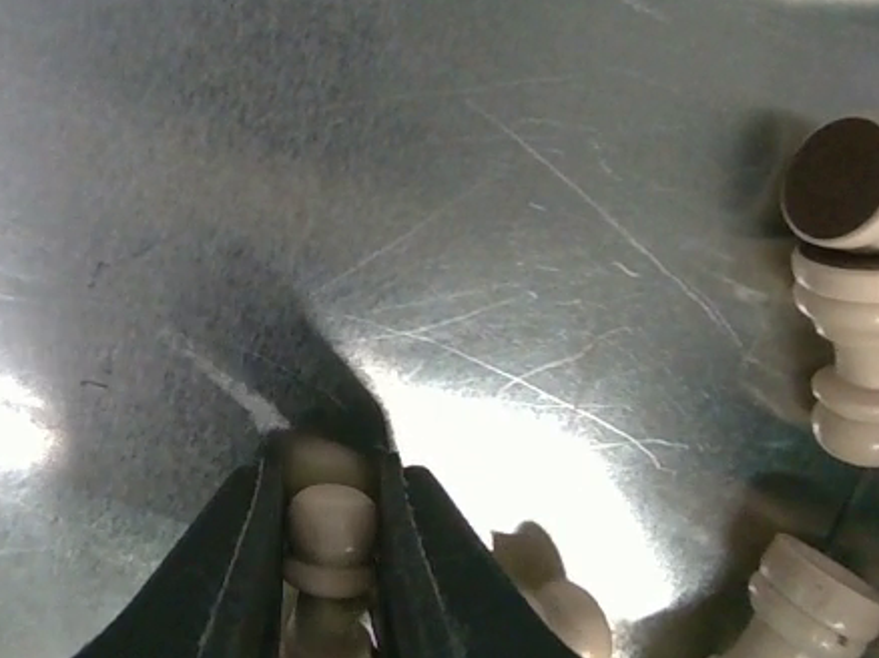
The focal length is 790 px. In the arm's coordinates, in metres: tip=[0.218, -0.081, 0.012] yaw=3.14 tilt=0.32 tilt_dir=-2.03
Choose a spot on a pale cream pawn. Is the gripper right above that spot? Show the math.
Pale cream pawn: at (875, 307)
Going straight down, the gripper lands at: (333, 506)
Offset right in the picture ≈ 0.058 m
Offset up in the picture ≈ 0.026 m
Picture right, in the arm's axes = (cos(yaw), sin(yaw)) = (cos(3.14), sin(3.14)) = (-1.000, 0.002)
Picture up, in the arm's axes = (-sin(yaw), cos(yaw)) = (-0.002, -1.000)
Move = offset right × picture right + offset up × picture up = 0.058 × (-1.000, 0.002) + 0.026 × (-0.002, -1.000) = (-0.058, -0.026) m
New position = tip + move = (0.218, -0.081) + (-0.058, -0.026) = (0.160, -0.107) m
Distance to move = √((-0.058)² + (-0.026)²) = 0.064 m
Lined up (within 0.02 m)? 0.064 ≥ 0.02, so no
